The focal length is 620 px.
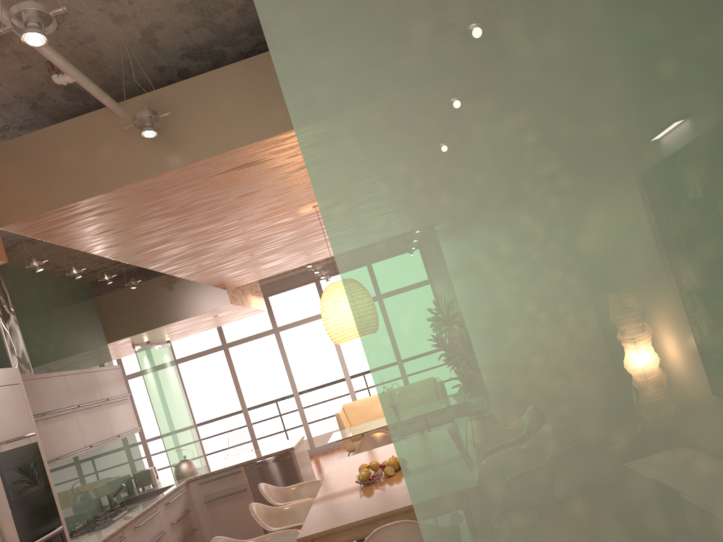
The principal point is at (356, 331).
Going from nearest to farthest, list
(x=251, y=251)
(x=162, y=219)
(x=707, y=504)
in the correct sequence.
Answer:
(x=707, y=504), (x=162, y=219), (x=251, y=251)

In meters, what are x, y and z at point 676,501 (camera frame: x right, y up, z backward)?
(0.95, -0.51, -1.86)

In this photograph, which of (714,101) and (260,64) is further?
(260,64)

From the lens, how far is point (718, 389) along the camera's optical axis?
185 centimetres

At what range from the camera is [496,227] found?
1.89m

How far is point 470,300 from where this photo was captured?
190 cm

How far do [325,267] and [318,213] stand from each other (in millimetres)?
6775

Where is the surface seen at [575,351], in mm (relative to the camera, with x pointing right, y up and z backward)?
(659, -59, -1878)

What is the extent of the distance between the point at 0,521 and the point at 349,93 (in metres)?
3.24

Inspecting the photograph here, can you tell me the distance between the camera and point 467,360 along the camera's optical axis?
190cm

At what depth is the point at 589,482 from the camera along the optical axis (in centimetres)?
187

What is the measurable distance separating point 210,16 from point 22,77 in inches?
36.8

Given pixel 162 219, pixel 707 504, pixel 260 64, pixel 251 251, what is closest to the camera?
pixel 707 504

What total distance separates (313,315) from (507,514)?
32.6ft

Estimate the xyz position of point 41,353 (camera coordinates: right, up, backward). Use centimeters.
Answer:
(-302, -21, -597)

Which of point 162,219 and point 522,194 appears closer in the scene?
point 522,194

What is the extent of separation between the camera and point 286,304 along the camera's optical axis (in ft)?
38.5

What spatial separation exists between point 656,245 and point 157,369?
7.86m

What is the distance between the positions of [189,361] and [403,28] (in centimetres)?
1056

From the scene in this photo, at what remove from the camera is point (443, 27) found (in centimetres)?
191

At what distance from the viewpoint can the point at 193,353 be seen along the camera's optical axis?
11821 mm

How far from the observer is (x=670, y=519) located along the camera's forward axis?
1.86 m
